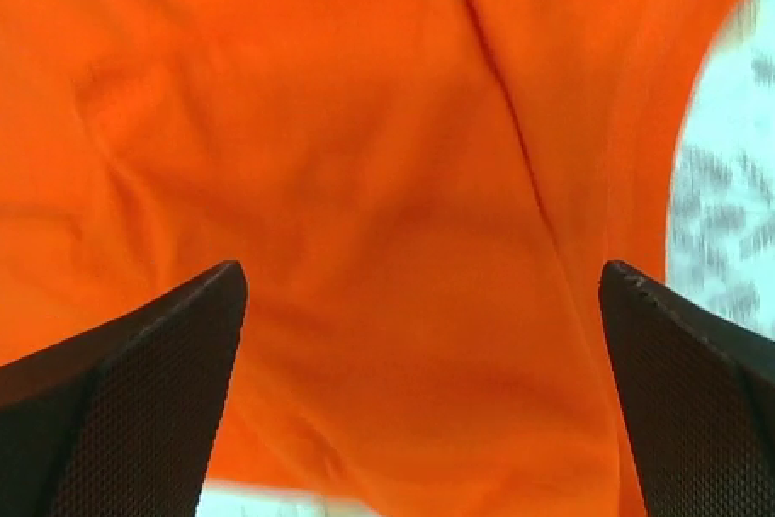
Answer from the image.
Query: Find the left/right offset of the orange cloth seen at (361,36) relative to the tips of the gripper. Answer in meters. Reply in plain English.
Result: The off-center distance of the orange cloth seen at (361,36) from the gripper centerline is 0.023 m left.
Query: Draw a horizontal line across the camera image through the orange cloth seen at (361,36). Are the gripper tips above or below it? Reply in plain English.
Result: The gripper tips appear below the orange cloth seen at (361,36) in the camera image.
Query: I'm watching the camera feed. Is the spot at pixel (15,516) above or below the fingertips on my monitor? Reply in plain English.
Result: In the frame, the spot at pixel (15,516) is below the fingertips.
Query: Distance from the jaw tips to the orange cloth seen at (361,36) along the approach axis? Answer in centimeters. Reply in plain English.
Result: Projected onto the approach axis, the distance from the fingertips to the orange cloth seen at (361,36) comes to 11.5 cm.
